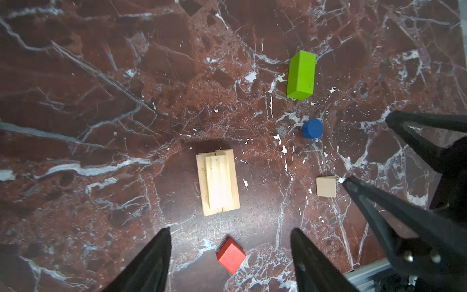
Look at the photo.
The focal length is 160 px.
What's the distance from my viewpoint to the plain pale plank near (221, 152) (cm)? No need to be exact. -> 22cm
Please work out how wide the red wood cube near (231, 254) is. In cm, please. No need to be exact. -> 3cm
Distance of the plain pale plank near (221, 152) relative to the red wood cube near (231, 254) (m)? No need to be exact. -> 0.14m
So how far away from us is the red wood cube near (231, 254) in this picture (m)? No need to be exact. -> 0.23m
